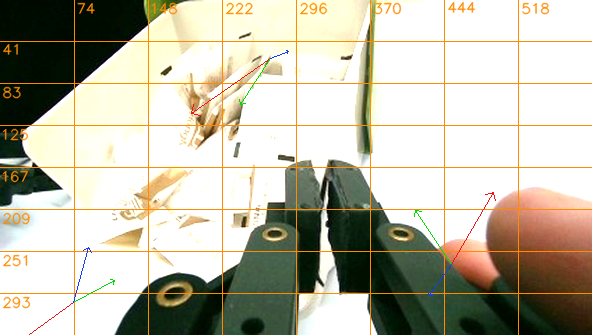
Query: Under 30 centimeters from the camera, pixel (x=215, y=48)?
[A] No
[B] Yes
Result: [B] Yes
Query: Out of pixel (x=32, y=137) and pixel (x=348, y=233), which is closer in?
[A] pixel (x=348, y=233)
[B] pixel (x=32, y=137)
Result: [A] pixel (x=348, y=233)
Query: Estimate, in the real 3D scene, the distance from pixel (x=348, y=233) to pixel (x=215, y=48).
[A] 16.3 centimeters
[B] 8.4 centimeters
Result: [A] 16.3 centimeters
